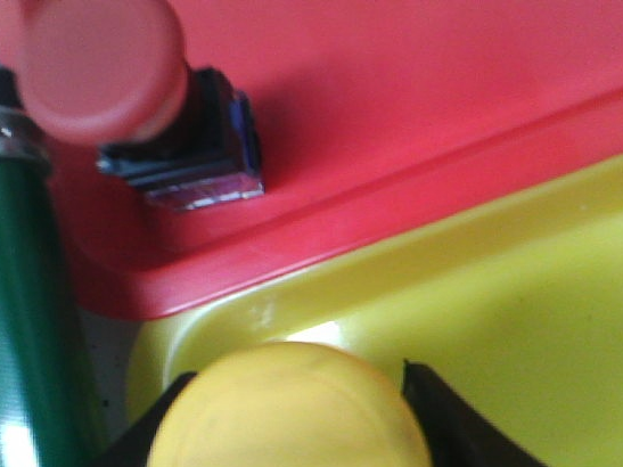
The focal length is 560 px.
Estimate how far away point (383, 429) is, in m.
0.077
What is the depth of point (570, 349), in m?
0.167
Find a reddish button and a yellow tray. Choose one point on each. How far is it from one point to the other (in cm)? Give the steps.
Reddish button: pixel (103, 71), depth ≈ 12.1 cm
Yellow tray: pixel (527, 296), depth ≈ 17.1 cm
Gap in the image plane ≈ 12.3 cm
Depth gap = 17.1 − 12.1 = 5.0 cm
Straight-line distance = √(gap in the image plane² + depth gap²) = √(12.3² + 5.0²) = 13.3 cm
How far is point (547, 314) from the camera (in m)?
0.170
